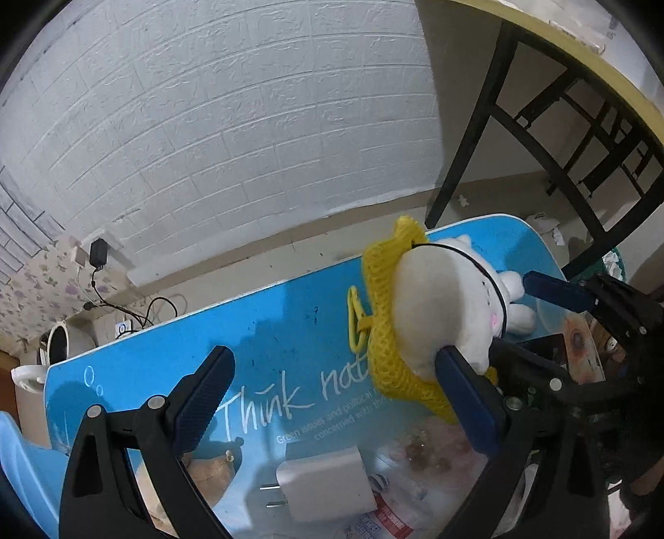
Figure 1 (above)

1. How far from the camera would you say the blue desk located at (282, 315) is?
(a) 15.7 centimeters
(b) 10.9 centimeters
a
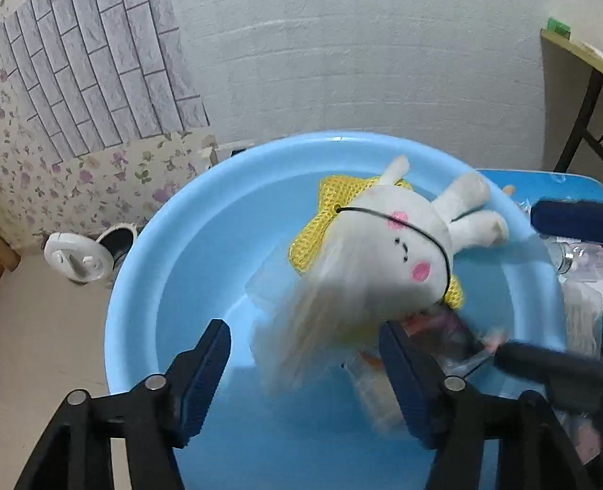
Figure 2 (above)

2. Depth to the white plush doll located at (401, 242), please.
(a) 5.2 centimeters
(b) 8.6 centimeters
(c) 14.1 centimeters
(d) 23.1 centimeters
c
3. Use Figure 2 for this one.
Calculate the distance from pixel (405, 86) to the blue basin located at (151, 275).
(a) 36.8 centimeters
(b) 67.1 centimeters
b
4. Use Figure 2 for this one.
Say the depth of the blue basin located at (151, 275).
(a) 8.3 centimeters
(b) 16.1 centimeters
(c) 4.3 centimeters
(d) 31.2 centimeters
b
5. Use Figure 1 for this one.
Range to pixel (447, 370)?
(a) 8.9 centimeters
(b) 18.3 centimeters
a
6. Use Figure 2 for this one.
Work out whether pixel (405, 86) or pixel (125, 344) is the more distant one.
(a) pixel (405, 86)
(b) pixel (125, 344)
a
